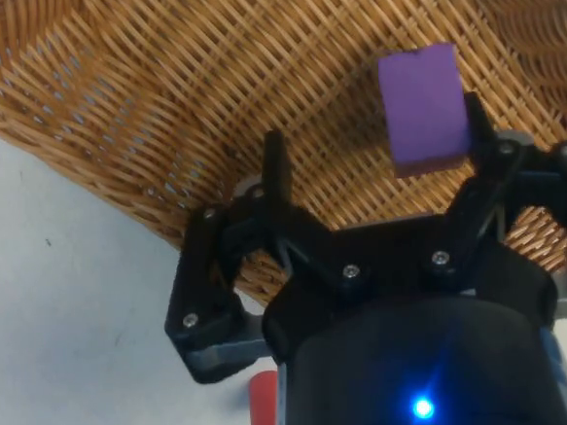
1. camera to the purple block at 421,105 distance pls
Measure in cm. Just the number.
19.6
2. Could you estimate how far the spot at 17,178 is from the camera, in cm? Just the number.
29.3
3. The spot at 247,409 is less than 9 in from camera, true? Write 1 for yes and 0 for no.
0
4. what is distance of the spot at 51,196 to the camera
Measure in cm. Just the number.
30.1
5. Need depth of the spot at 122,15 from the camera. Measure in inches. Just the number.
9.5
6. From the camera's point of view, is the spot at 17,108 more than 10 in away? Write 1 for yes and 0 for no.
0
